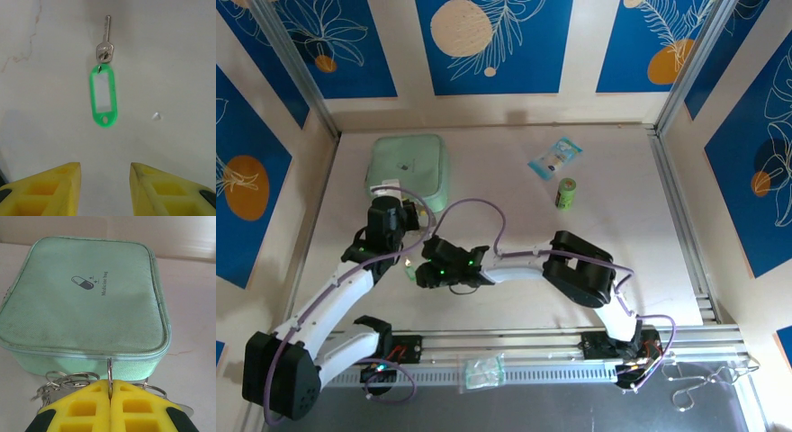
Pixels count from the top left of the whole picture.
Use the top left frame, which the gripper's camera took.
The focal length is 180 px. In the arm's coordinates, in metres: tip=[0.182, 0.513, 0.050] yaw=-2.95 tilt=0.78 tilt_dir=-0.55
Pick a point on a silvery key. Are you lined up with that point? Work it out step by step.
Silvery key: at (105, 47)
Spot straight below the gripper: (134, 158)
Offset right in the image ≈ -0.024 m
Offset up in the image ≈ 0.082 m
Image right, in the arm's axes = (cos(yaw), sin(yaw)) = (cos(-2.95), sin(-2.95)) = (-0.982, -0.190)
Image up, in the arm's axes = (-sin(yaw), cos(yaw)) = (0.190, -0.982)
Move = offset right × image right + offset up × image up = -0.024 × (-0.982, -0.190) + 0.082 × (0.190, -0.982) = (0.039, -0.076) m
Goal = tip + move = (0.182, 0.513) + (0.039, -0.076) = (0.221, 0.437) m
Length of the move = √(0.039² + (-0.076)²) = 0.085 m
Lined up (within 0.02 m)? 0.085 ≥ 0.02, so no
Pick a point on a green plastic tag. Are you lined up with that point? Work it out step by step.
Green plastic tag: at (104, 96)
Spot straight below the gripper: (134, 158)
Offset right in the image ≈ -0.025 m
Offset up in the image ≈ 0.044 m
Image right, in the arm's axes = (cos(yaw), sin(yaw)) = (cos(-2.95), sin(-2.95)) = (-0.982, -0.190)
Image up, in the arm's axes = (-sin(yaw), cos(yaw)) = (0.190, -0.982)
Move = offset right × image right + offset up × image up = -0.025 × (-0.982, -0.190) + 0.044 × (0.190, -0.982) = (0.033, -0.038) m
Goal = tip + move = (0.182, 0.513) + (0.033, -0.038) = (0.215, 0.475) m
Length of the move = √(0.033² + (-0.038)²) = 0.050 m
Lined up (within 0.02 m)? 0.050 ≥ 0.02, so no
